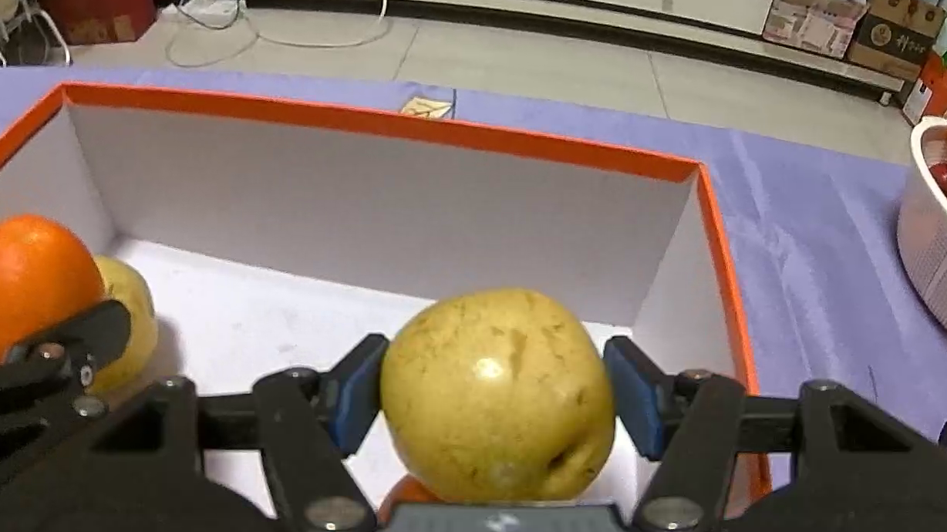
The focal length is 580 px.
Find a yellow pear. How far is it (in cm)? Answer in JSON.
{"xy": [496, 395], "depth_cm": 10.8}
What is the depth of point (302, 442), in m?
0.07
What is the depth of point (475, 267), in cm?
25.7
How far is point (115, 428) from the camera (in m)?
0.07
